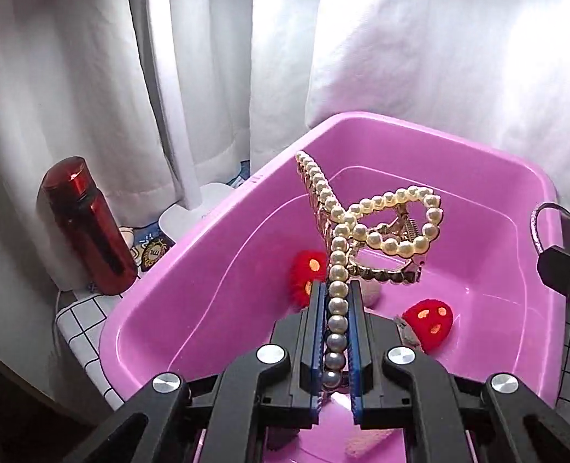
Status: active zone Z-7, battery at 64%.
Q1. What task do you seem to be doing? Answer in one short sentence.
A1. I seem to be holding a pearl-beaded hair clip over a tub, either picking it up or putting it in.

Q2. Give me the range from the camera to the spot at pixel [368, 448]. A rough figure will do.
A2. 25cm

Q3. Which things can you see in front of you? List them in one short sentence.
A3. I can see a pearl-beaded hair clip, a pink tub with red and beige objects in it, a red bottle, a white stand, pale curtains and black gripper fingers.

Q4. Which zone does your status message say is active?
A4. Zone Z-7

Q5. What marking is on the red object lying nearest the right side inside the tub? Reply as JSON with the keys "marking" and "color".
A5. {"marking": "small spots", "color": "yellow"}

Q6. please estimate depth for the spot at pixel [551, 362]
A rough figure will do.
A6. 13cm

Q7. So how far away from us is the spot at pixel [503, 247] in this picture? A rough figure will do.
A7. 31cm

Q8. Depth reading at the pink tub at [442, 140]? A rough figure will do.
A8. 31cm

